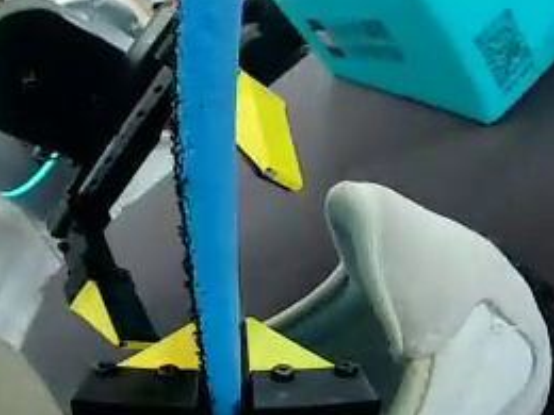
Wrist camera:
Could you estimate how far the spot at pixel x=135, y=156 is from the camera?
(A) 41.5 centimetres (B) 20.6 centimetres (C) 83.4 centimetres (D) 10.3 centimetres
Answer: B
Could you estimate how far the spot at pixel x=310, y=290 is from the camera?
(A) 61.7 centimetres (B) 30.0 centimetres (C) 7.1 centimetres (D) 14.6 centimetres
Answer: B
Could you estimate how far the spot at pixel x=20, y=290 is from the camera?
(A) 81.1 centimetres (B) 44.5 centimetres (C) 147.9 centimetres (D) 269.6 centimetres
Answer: A
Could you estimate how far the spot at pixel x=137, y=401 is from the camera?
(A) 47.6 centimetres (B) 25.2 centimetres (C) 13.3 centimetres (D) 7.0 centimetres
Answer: D
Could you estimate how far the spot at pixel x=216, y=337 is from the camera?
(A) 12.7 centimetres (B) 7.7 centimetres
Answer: B
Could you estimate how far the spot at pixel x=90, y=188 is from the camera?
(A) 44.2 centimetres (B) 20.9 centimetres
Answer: B
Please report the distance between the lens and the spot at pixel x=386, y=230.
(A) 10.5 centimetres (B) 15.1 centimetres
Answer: A
